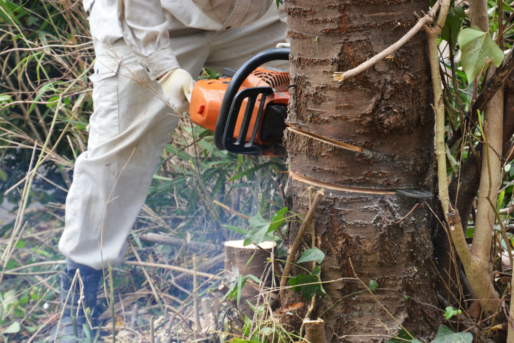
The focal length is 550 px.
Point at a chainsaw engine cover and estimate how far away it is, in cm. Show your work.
Position in the image: (270, 109)
Edges: (190, 103), (287, 105)
Size in pixels = sqrt((287 - 190)**2 + (105 - 103)**2) = 97 px
Physical size ~ 23.7 cm
Distance = focal length * physical size / size in pixels = 550 * 23.7 / 97 = 134.4 cm
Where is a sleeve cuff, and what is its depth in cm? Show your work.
Position in the image: (160, 62)
Edges: (145, 69), (174, 56)
Size in pixels = sqrt((174 - 145)**2 + (69 - 56)**2) = 32 px
Physical size ~ 8.7 cm
Distance = focal length * physical size / size in pixels = 550 * 8.7 / 32 = 149.5 cm
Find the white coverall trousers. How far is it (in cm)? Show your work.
Position in the image: (139, 133)
Edges: (60, 250), (272, 5)
Size in pixels = sqrt((272 - 60)**2 + (250 - 5)**2) = 324 px
Physical size ~ 94.4 cm
Distance = focal length * physical size / size in pixels = 550 * 94.4 / 324 = 160.2 cm
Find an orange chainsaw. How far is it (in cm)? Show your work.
Position in the image: (244, 105)
Edges: (215, 143), (289, 50)
Size in pixels = sqrt((289 - 215)**2 + (143 - 50)**2) = 119 px
Physical size ~ 28.3 cm
Distance = focal length * physical size / size in pixels = 550 * 28.3 / 119 = 130.8 cm
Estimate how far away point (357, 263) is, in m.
0.983
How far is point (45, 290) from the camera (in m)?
1.840
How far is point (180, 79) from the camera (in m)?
1.461
